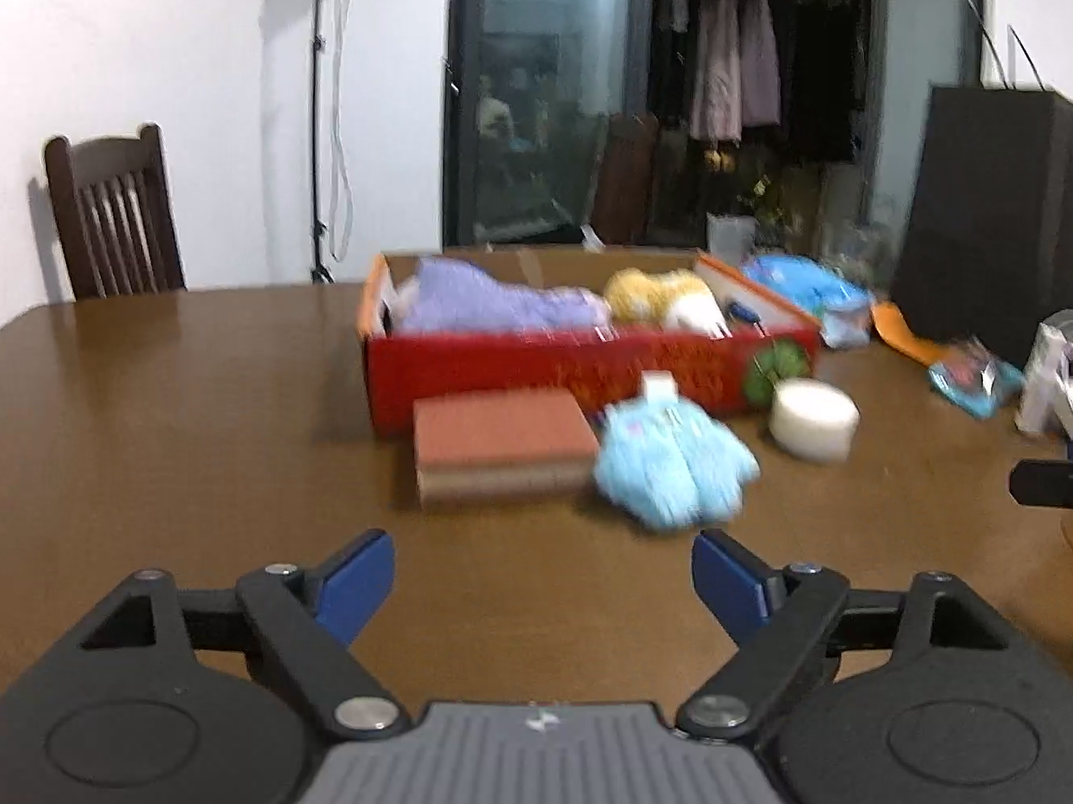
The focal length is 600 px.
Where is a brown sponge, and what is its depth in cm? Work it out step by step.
Location: (499, 440)
Endpoints: (414, 454), (594, 436)
Apparent span = sqrt((594 - 414)^2 + (454 - 436)^2) = 181 px
Actual span ≈ 9.8 cm
Depth = focal length * actual span / apparent span = 600 * 9.8 / 181 = 32.5 cm
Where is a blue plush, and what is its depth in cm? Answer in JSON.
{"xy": [669, 465], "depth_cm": 31.1}
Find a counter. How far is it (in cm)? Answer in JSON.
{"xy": [145, 417], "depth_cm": 37.6}
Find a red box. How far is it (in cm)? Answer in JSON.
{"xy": [589, 369], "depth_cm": 37.9}
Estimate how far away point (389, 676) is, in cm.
21.3
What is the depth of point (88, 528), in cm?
26.1
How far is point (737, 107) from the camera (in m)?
2.820
